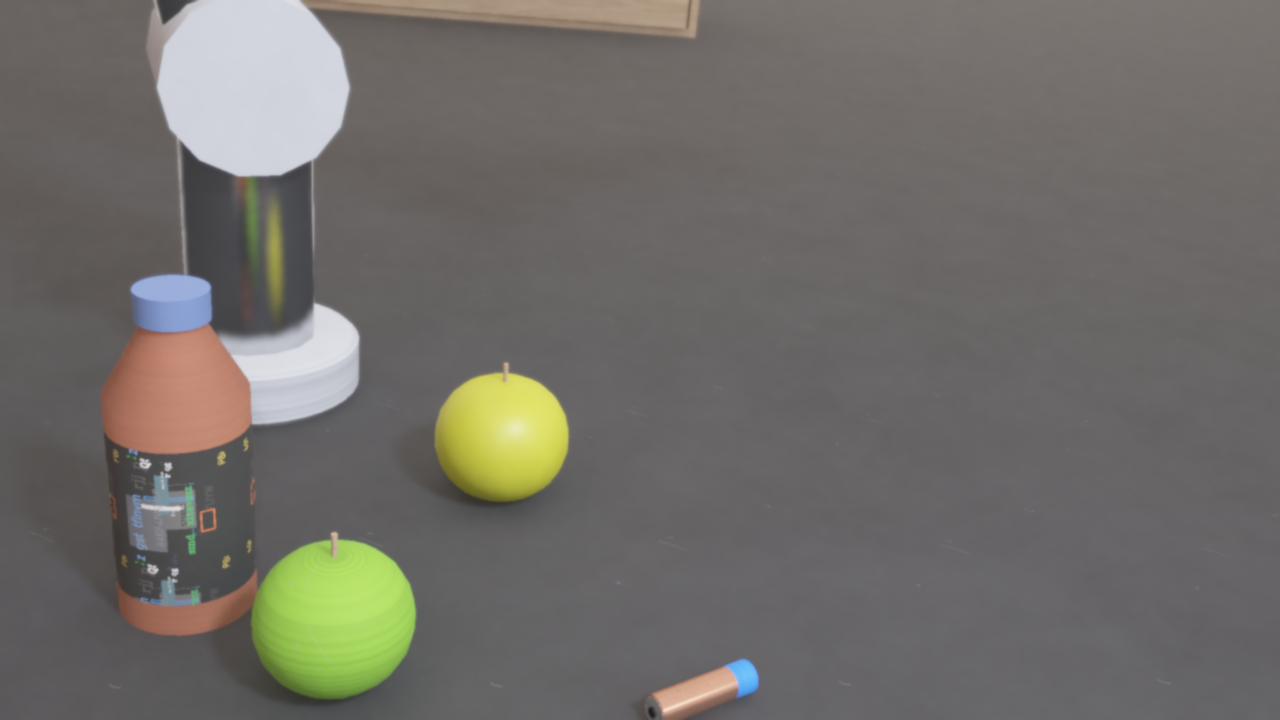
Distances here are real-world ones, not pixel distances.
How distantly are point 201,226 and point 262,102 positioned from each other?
87 millimetres

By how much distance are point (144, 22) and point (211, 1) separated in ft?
4.397

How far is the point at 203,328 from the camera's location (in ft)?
1.656

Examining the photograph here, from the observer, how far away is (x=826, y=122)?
64.09 inches

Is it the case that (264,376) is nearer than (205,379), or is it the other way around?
(205,379)

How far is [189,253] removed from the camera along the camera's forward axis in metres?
0.703

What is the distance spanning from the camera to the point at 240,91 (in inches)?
25.18

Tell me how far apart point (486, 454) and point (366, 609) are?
0.155 metres

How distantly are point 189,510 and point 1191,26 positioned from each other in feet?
10.349

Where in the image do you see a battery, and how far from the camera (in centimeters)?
(702,692), 51.1 centimeters

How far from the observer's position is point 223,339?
71.1 cm

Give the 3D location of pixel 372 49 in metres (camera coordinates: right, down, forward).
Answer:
(-0.387, -0.449, 1.793)

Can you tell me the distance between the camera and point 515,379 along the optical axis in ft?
2.133

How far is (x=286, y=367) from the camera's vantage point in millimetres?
706

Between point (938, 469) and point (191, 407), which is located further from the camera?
point (938, 469)

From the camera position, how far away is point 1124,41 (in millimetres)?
2699

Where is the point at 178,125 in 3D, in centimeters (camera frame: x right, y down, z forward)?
(-23.6, -12.0, 63.5)

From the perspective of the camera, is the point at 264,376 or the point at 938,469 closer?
the point at 264,376
